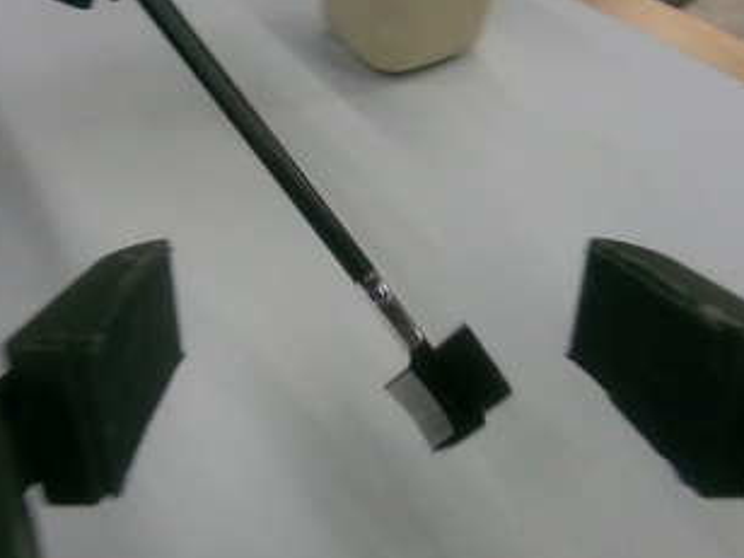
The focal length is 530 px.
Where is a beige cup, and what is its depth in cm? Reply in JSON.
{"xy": [402, 32], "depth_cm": 28.0}
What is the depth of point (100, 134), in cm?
26.7
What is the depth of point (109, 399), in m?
0.07
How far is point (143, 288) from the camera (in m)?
0.08
